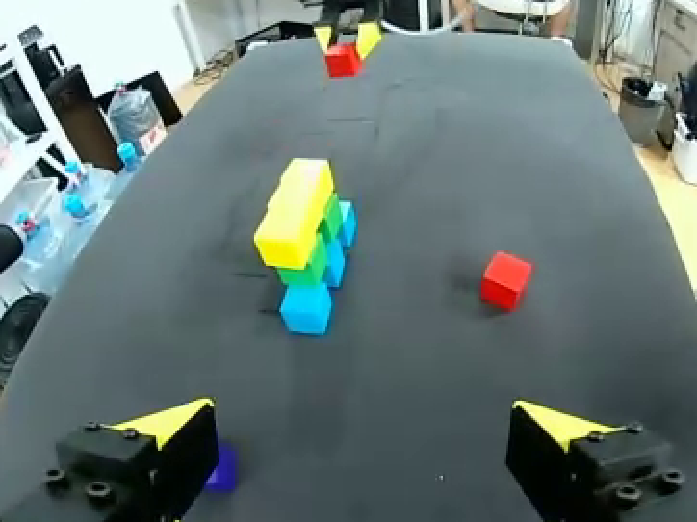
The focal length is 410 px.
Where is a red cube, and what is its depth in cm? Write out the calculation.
Position in the image: (507, 274)
Endpoints: (494, 306), (514, 257)
Span in the image = sqrt((514 - 494)^2 + (306 - 257)^2) = 53 px
True span ≈ 4.1 cm
Depth = focal length * true span / span in the image = 410 * 4.1 / 53 = 31.7 cm
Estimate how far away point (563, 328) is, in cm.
29.2
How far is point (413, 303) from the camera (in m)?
0.328
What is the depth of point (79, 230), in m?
1.077
